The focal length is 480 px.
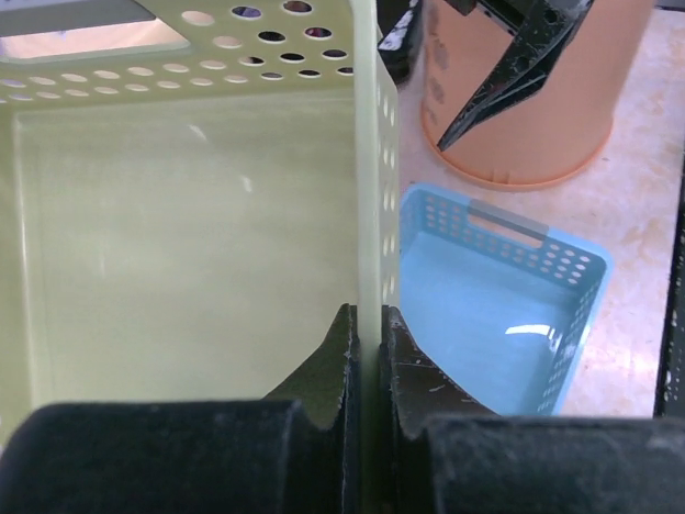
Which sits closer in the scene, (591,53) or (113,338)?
(113,338)

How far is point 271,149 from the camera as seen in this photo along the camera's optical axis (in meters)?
0.199

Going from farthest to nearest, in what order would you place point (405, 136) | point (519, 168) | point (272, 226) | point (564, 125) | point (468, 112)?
point (405, 136) → point (519, 168) → point (564, 125) → point (468, 112) → point (272, 226)

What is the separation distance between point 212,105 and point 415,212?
1.131 feet

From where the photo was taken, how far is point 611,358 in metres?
0.456

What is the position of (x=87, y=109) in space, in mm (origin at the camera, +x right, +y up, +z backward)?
(-113, 66, -217)

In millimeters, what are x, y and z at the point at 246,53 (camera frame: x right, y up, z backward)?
(-33, 70, -164)

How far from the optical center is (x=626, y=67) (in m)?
0.440

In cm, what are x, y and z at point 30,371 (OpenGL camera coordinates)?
(-15.2, -5.6, -23.9)

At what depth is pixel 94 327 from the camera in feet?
0.749

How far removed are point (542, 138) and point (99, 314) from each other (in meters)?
0.440

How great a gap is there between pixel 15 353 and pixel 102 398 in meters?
0.047

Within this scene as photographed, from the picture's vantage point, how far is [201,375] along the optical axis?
216 millimetres

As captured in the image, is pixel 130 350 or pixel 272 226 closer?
pixel 272 226

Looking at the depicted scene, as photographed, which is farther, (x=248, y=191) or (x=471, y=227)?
(x=471, y=227)

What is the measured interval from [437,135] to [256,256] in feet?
1.378

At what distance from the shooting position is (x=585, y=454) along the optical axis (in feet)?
0.100

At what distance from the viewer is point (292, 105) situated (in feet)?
0.636

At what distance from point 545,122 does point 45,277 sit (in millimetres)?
440

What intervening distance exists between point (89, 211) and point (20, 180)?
0.130 feet

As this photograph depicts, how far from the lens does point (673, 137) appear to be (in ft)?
1.809

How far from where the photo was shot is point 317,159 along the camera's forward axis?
195 millimetres

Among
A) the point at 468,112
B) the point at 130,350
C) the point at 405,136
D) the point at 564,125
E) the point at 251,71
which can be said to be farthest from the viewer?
the point at 405,136
